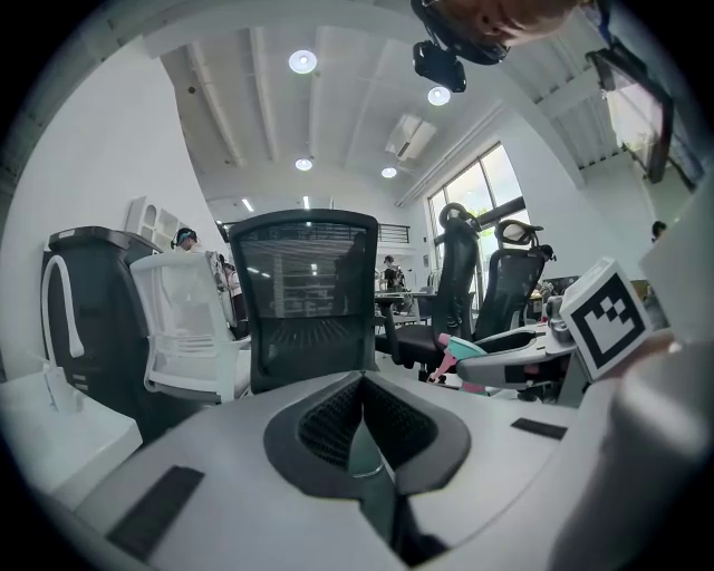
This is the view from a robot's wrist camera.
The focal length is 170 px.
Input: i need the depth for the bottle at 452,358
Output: 20 centimeters
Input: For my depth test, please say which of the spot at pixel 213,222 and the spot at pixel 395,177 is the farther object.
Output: the spot at pixel 395,177
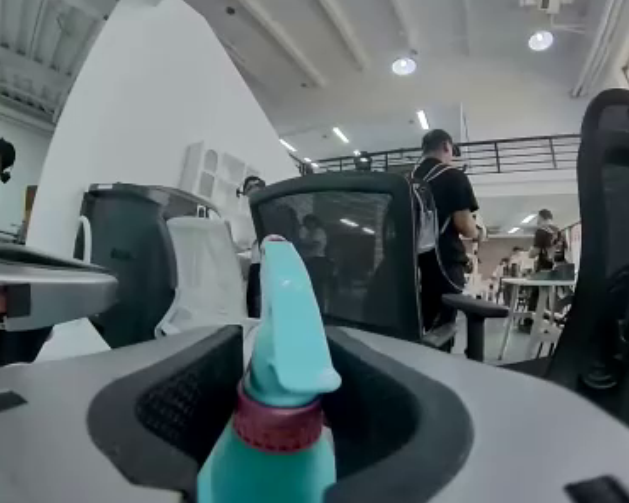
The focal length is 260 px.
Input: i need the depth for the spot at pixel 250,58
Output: 514 centimeters
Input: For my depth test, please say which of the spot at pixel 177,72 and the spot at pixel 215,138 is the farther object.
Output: the spot at pixel 215,138
